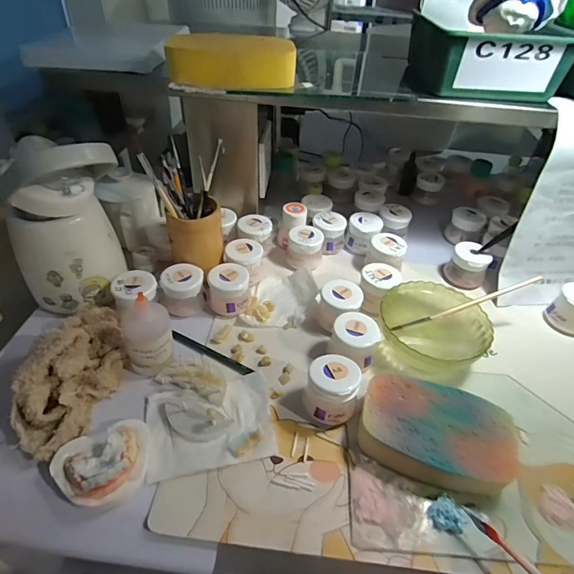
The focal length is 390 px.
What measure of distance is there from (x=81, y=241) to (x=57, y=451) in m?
0.224

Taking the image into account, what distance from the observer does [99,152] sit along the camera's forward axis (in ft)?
1.367

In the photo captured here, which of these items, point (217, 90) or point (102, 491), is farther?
point (217, 90)

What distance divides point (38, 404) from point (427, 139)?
0.970m

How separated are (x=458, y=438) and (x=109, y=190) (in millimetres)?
510

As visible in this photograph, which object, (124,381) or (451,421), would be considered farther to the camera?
(124,381)

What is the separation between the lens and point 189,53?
39.8cm

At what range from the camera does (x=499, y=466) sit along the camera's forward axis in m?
0.333

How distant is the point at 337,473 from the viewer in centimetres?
35.6

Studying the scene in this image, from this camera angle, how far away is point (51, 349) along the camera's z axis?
385 mm

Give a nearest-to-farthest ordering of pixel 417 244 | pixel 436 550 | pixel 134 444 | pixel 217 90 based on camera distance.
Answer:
pixel 436 550 → pixel 134 444 → pixel 217 90 → pixel 417 244

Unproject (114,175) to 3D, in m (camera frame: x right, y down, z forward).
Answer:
(-0.243, -0.157, 0.545)

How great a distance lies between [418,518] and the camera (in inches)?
12.86

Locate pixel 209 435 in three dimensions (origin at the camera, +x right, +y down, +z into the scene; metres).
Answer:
(-0.074, 0.142, 0.372)

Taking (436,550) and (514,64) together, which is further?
(514,64)

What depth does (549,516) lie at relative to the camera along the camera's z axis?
0.335 meters

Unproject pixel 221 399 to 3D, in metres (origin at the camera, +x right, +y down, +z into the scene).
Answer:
(-0.067, 0.115, 0.398)

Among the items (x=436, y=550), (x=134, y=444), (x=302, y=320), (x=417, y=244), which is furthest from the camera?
(x=417, y=244)

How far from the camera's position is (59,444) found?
35.3 centimetres

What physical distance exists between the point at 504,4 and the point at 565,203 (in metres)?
0.233

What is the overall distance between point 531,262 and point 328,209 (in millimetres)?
295

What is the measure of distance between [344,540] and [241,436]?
123mm

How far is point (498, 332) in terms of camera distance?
0.489m
